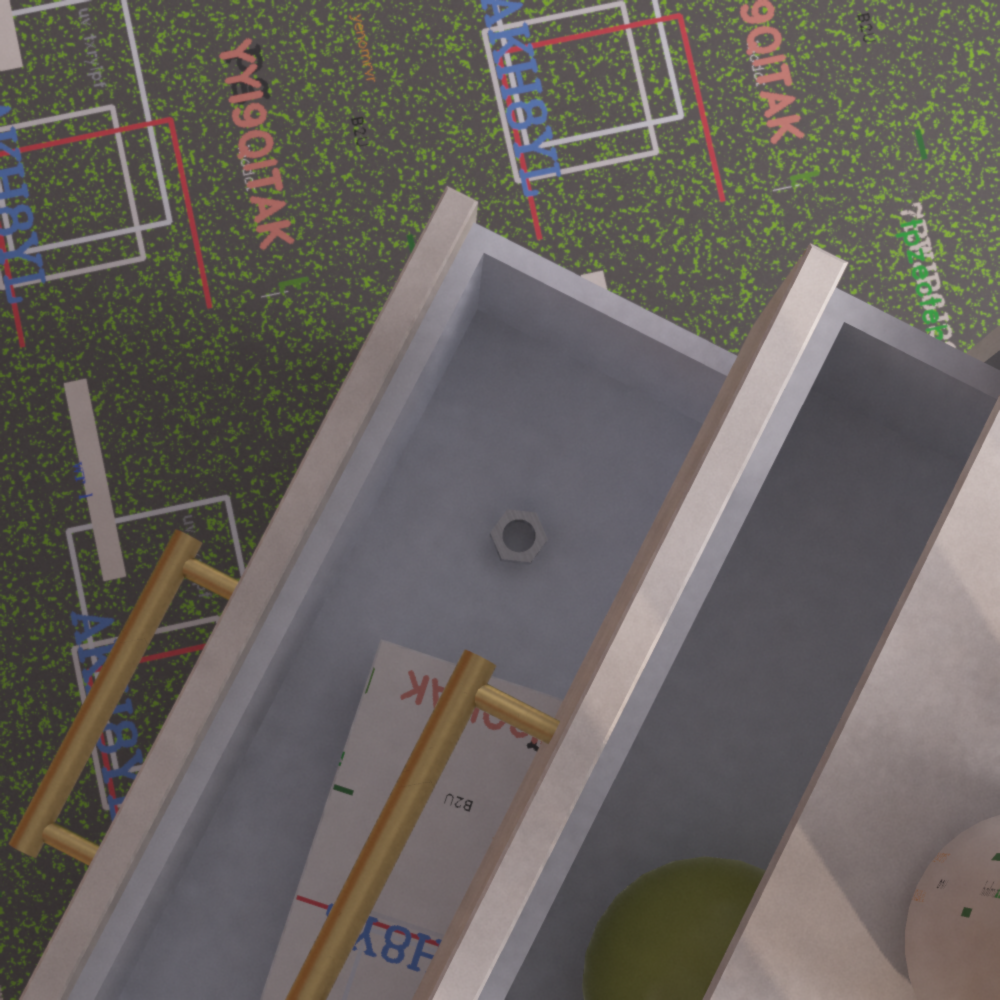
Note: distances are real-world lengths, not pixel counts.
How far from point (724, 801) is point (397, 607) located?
0.650 ft

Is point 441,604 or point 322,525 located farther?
point 441,604

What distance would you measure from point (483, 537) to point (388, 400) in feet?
0.38

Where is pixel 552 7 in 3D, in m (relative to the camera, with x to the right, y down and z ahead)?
(0.024, -0.227, 1.197)

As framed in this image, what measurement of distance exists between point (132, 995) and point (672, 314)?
0.40m

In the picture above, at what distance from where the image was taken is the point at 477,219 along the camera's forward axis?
3.886ft

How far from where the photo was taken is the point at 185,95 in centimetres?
118.7

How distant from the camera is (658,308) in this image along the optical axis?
1.18 meters

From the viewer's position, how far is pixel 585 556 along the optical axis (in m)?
1.00

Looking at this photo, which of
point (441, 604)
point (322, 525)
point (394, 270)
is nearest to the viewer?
point (322, 525)

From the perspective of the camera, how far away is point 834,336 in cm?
75.6

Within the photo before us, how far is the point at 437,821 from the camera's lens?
921 mm

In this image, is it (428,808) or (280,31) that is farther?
(280,31)

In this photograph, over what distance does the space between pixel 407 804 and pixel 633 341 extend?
0.23m

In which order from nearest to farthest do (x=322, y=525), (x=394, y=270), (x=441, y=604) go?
1. (x=322, y=525)
2. (x=441, y=604)
3. (x=394, y=270)

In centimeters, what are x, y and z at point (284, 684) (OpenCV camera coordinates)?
(-8.2, 7.0, 99.2)

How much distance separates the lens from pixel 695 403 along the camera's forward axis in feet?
3.21

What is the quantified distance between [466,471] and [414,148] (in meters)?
0.24

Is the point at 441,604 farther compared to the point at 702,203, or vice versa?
the point at 702,203

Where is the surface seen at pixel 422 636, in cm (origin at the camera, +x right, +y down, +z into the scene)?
(-3.0, 5.2, 99.6)

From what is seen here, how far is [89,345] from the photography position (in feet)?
3.85

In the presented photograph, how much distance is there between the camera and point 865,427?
2.820 ft

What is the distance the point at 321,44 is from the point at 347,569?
306 millimetres
